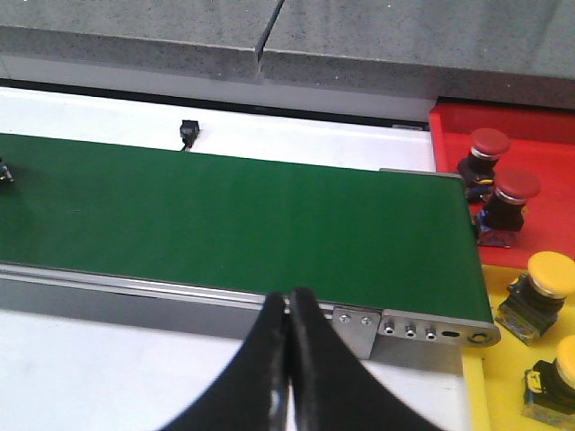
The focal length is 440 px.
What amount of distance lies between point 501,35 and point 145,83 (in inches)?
18.03

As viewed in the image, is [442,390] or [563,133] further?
[563,133]

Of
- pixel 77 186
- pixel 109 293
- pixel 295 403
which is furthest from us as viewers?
pixel 77 186

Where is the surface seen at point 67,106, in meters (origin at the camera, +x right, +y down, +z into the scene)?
(-0.292, -0.133, 0.601)

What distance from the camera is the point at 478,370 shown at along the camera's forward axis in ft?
1.054

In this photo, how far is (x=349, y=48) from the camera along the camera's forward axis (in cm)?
52.5

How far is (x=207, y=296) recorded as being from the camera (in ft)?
1.062

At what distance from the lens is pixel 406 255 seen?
34.2 centimetres

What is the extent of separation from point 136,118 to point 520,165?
1.571ft

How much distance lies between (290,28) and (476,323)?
416 mm

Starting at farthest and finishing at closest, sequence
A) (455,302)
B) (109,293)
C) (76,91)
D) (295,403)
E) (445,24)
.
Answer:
(76,91)
(445,24)
(109,293)
(455,302)
(295,403)

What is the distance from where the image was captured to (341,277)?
0.328 meters

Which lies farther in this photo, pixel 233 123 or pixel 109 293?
pixel 233 123

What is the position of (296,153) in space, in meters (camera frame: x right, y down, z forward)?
(0.014, -0.062, 0.537)

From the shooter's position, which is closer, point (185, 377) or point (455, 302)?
point (455, 302)

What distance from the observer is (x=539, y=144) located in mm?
547

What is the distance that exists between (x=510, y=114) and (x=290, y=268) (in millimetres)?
365

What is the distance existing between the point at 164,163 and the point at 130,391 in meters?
0.195

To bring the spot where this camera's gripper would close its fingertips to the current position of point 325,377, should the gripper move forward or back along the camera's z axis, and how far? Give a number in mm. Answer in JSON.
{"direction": "back", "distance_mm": 43}

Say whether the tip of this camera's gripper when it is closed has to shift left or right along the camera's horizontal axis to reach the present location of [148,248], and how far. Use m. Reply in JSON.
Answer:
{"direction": "left", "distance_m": 0.109}

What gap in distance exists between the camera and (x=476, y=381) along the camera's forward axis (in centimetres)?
31.6

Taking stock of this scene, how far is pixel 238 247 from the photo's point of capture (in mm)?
346

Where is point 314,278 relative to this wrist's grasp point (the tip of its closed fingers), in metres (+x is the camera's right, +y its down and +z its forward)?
(0.019, 0.022, 0.210)

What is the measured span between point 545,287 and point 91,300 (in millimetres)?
341

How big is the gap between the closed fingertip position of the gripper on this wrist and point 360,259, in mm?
230

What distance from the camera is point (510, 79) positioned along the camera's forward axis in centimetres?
49.4

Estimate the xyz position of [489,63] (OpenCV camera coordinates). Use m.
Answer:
(0.231, -0.160, 0.504)
